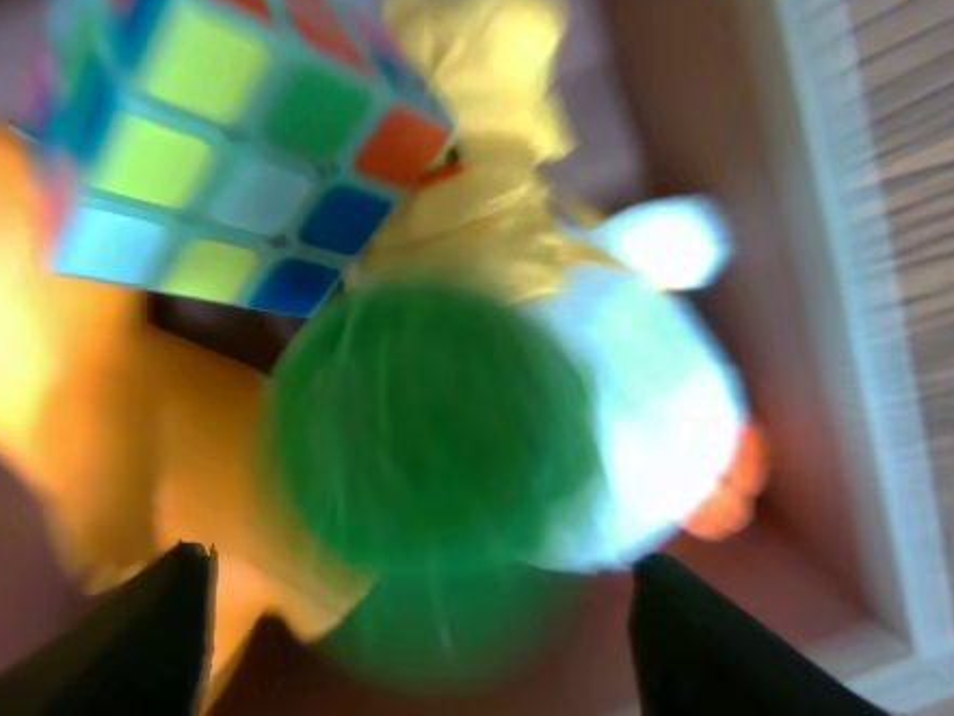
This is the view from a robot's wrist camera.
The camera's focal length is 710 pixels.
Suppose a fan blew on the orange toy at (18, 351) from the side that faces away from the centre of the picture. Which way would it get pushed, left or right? Right.
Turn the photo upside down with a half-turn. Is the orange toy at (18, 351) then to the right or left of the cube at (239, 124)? Right.
